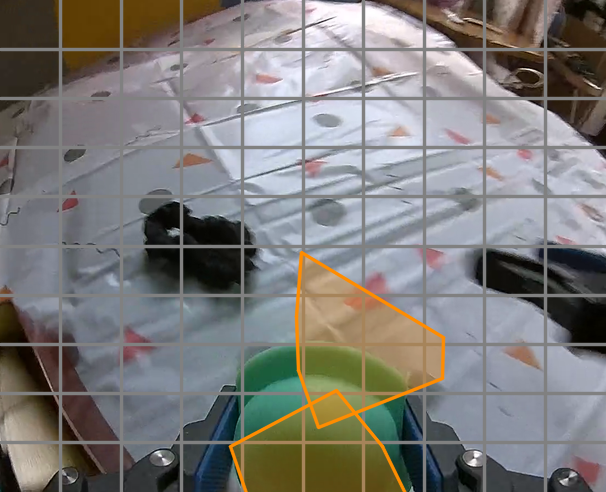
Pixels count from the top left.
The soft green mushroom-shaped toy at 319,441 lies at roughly 8 cm from the camera.
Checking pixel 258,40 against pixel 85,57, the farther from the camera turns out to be pixel 85,57.
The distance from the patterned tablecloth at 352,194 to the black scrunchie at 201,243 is 14 cm.
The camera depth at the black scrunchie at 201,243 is 23 cm.
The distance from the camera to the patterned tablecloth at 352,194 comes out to 29 cm.
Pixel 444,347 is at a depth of 21 cm.
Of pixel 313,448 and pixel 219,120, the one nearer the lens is pixel 313,448.
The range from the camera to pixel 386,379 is 9 cm.
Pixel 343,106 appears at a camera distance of 38 cm.
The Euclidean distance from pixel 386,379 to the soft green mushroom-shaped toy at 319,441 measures 3 cm.
